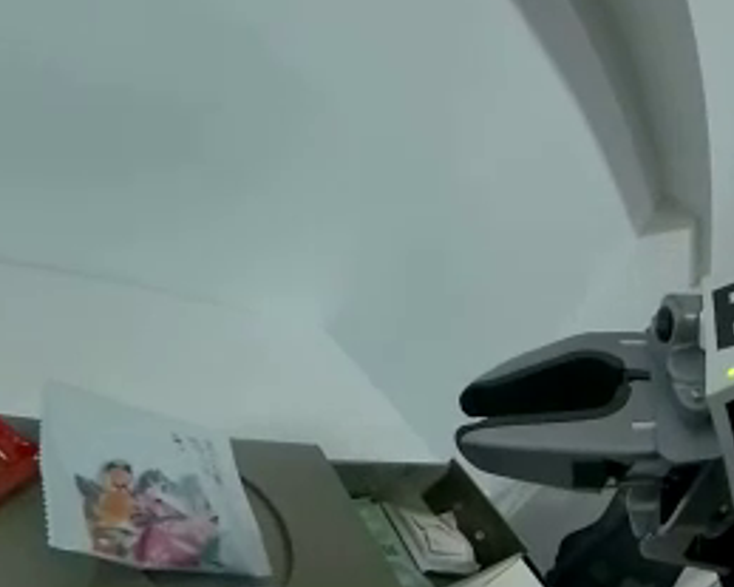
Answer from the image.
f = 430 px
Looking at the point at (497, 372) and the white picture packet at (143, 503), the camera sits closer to the white picture packet at (143, 503).
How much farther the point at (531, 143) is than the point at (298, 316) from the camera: 135 millimetres.
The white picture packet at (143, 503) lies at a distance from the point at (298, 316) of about 518 millimetres.
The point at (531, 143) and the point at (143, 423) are 799 millimetres apart.
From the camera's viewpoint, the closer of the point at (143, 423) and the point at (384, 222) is the point at (143, 423).
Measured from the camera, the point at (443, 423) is 1213 millimetres away.
